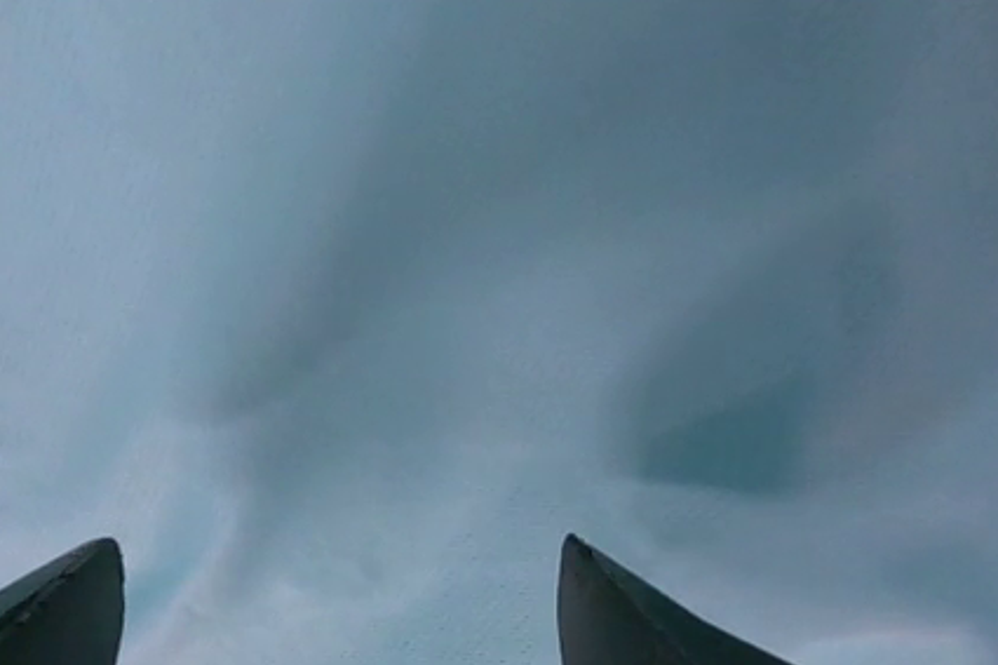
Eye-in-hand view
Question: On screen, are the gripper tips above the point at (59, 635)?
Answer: Yes.

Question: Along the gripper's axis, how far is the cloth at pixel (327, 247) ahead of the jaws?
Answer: Around 0.045 m.

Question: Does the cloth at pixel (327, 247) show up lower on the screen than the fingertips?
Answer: No.

